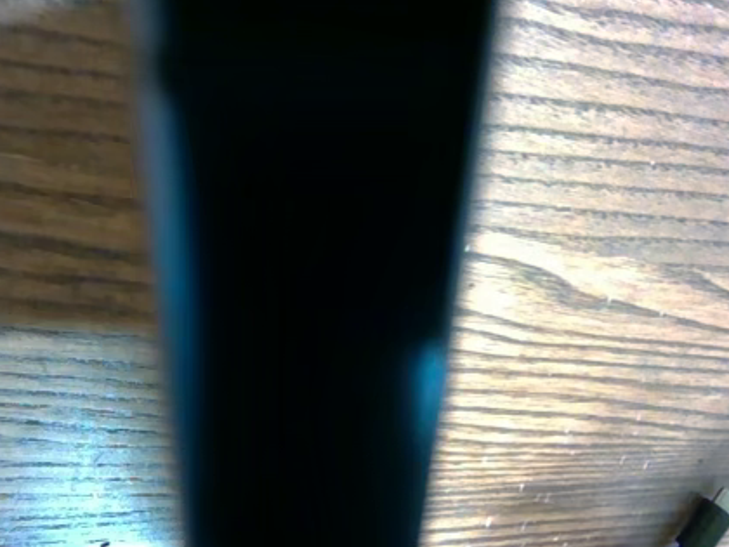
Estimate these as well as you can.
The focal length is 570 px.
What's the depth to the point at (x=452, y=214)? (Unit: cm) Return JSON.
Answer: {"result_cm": 13.7}
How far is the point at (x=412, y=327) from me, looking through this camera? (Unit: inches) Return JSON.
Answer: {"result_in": 5.5}
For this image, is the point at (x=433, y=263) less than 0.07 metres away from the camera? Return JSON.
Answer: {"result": false}
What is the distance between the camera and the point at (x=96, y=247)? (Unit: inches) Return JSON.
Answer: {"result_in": 4.0}
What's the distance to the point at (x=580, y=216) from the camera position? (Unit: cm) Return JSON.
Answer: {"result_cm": 15.6}
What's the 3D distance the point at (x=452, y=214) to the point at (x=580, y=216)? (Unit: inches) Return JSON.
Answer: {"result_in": 1.6}
